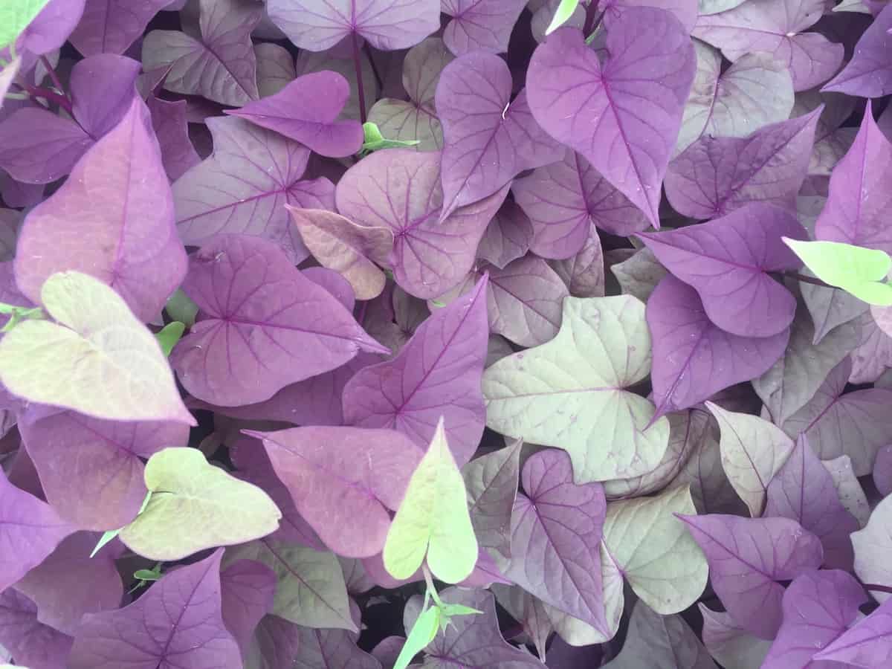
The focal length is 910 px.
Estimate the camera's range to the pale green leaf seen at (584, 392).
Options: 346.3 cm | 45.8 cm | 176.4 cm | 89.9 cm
45.8 cm
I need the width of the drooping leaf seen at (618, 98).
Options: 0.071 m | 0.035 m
0.071 m
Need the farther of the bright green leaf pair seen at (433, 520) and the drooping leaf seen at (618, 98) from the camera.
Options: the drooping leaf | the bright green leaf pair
the drooping leaf
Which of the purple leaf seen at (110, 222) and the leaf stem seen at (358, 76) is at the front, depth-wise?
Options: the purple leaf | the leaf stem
the purple leaf
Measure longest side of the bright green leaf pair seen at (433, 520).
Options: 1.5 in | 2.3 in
2.3 in
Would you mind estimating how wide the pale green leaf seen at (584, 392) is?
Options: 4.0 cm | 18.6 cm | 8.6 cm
8.6 cm
